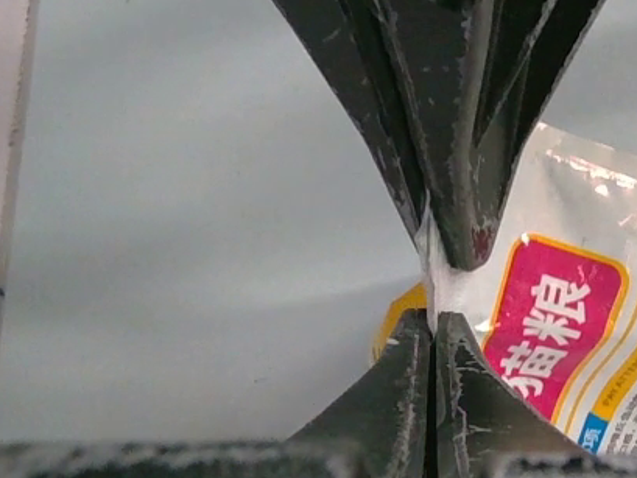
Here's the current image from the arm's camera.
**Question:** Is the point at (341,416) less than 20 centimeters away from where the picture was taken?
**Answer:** yes

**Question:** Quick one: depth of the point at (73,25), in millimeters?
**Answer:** 646 millimeters

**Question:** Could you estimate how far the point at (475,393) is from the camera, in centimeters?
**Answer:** 9.3 centimeters

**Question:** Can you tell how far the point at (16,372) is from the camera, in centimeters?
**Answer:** 57.7 centimeters

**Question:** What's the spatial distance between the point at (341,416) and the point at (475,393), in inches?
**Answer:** 0.8 inches

